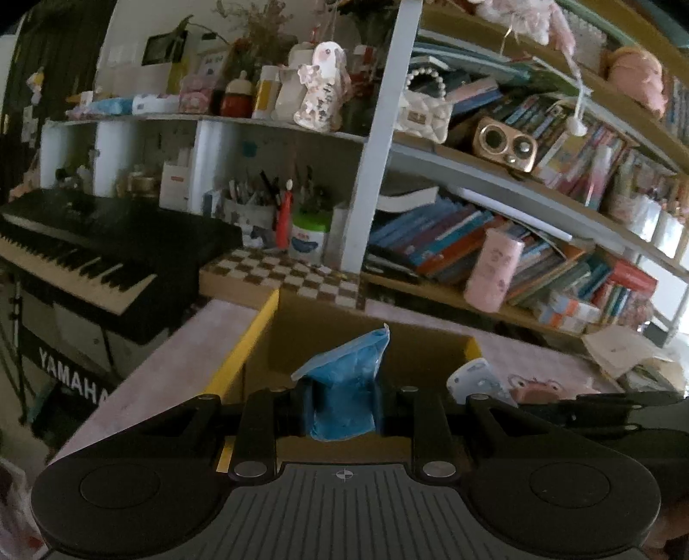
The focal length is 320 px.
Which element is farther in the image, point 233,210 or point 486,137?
point 233,210

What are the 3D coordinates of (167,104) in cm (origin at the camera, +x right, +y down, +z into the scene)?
(-45.3, -48.4, 61.2)

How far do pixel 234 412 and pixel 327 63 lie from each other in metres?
0.579

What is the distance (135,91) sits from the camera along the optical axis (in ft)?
2.373

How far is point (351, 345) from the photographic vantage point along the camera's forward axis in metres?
0.137

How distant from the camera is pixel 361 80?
0.552 meters

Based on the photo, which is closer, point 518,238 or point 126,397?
point 126,397

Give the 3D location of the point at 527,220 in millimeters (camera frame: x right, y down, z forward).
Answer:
(389, -163, 601)

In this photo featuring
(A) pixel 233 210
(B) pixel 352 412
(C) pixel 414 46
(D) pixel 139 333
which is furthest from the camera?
(A) pixel 233 210

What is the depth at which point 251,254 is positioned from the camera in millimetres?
604

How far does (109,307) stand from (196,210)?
393 mm

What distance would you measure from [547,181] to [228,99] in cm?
71.4

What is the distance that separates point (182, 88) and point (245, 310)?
1.889 feet

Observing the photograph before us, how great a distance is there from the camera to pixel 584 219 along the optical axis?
0.608 metres

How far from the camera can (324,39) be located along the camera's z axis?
1.971 feet

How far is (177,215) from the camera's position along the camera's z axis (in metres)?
0.651

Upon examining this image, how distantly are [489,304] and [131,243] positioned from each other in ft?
2.431

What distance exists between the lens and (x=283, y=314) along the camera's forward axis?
1.171 feet

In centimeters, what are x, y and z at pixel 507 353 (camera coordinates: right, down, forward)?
(31.6, 11.2, 57.0)

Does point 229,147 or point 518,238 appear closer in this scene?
point 518,238

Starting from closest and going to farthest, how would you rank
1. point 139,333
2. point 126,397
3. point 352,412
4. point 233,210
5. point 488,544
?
point 488,544 < point 352,412 < point 126,397 < point 139,333 < point 233,210

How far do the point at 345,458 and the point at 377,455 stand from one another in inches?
1.46

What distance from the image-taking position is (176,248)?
0.552 m
